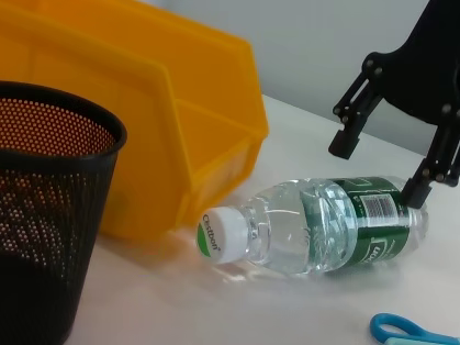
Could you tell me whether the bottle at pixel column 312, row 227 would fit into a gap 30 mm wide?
No
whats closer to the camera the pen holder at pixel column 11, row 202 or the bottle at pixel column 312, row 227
pen holder
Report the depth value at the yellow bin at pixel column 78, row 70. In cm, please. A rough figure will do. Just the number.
39
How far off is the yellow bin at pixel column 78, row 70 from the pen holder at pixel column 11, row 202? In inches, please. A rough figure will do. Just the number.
5
